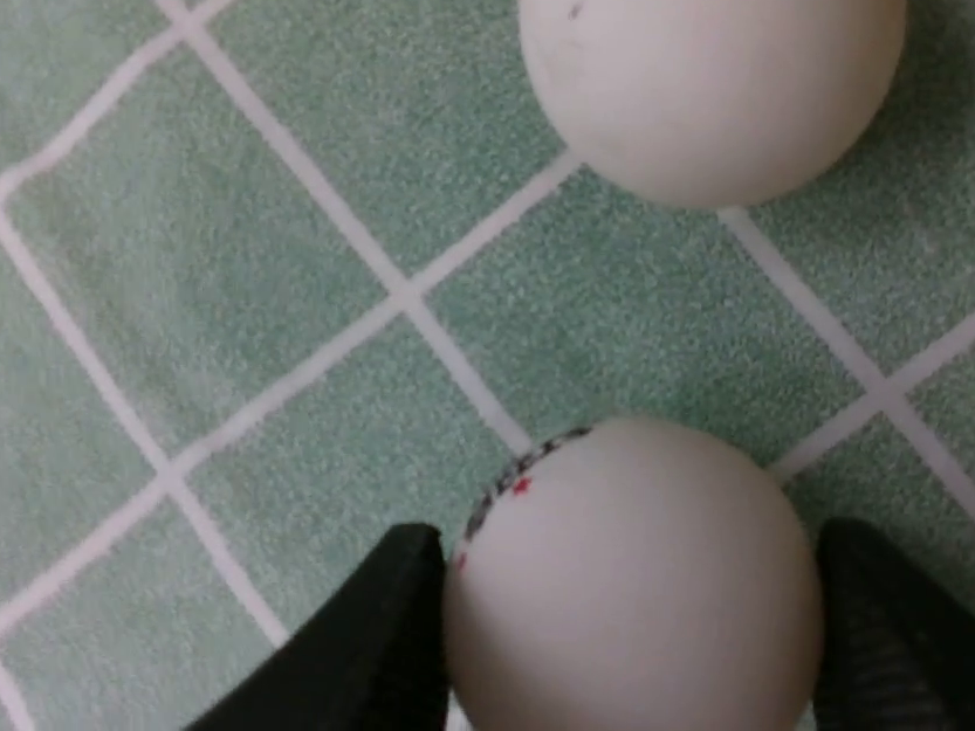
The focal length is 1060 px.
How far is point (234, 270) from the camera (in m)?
0.147
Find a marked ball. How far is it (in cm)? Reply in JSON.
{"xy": [634, 579], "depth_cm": 9.4}
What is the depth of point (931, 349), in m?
0.130
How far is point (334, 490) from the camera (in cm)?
14.3
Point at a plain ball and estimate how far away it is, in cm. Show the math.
Location: (712, 40)
Edge pixels: (521, 49), (903, 49)
Size in pixels = 903 - 521 = 382 px
Actual size ≈ 3.9 cm
Distance from the camera = focal length · actual size / size in pixels = 1060 · 3.9 / 382 = 10.8 cm
